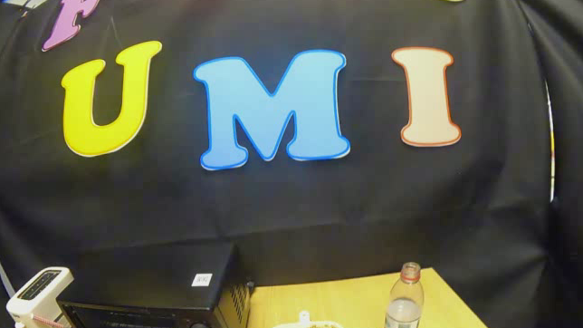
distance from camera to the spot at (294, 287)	693 mm
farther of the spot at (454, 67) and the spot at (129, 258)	the spot at (454, 67)
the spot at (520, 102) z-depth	630 mm
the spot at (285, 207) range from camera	671 mm
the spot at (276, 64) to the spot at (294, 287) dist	629 mm
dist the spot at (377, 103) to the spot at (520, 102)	446 mm
